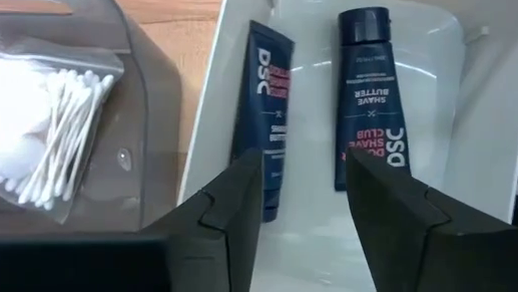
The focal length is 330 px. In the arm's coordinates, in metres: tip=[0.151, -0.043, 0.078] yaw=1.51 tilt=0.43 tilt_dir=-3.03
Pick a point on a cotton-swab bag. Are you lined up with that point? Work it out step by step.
Cotton-swab bag: pixel (35, 135)
Spot straight below the gripper: (308, 150)
Gap right in the image: about -0.149 m
Gap up in the image: about 0.009 m
Image right, in the arm's axes = (cos(yaw), sin(yaw)) = (cos(1.51), sin(1.51)) = (0.061, 0.998)
Image up, in the arm's axes = (-sin(yaw), cos(yaw)) = (-0.998, 0.061)
Move = gap right * image right + gap up * image up = -0.149 * (0.061, 0.998) + 0.009 * (-0.998, 0.061) = (-0.018, -0.148) m
New position = tip + move = (0.151, -0.043) + (-0.018, -0.148) = (0.133, -0.191) m
Distance to move = sqrt((-0.018)^2 + (-0.148)^2) = 0.149 m
Lined up (within 0.02 m)? 0.149 >= 0.02, so no
